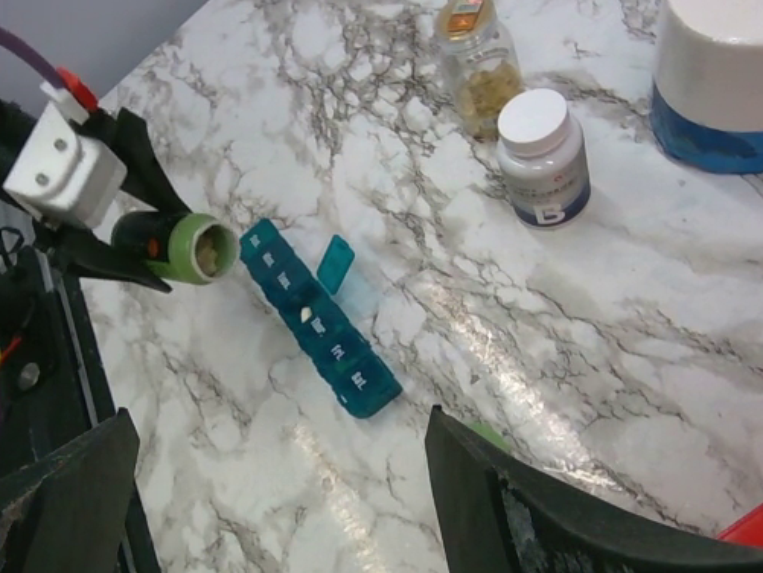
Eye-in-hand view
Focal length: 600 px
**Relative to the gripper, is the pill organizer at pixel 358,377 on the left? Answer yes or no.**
No.

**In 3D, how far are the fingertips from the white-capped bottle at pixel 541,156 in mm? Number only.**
281

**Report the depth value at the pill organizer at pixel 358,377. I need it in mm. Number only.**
407

